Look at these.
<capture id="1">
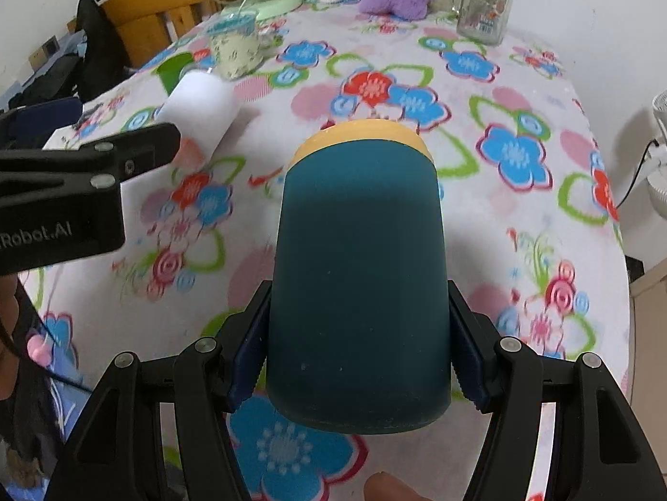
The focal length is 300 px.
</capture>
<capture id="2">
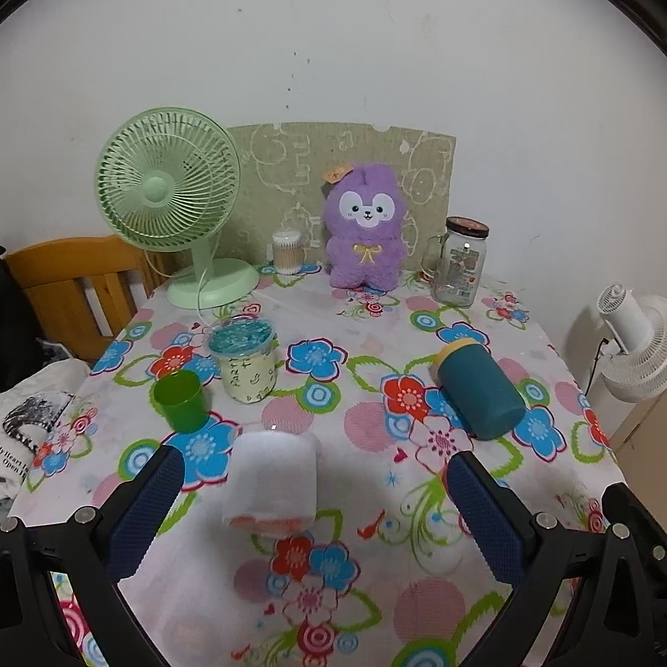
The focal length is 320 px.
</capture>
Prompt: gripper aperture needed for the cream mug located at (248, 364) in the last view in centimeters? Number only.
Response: 6.3

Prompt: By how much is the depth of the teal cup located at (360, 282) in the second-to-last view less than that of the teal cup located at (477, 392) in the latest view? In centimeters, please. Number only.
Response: 20.5

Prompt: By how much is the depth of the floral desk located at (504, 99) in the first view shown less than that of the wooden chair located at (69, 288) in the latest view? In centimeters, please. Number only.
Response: 33.4

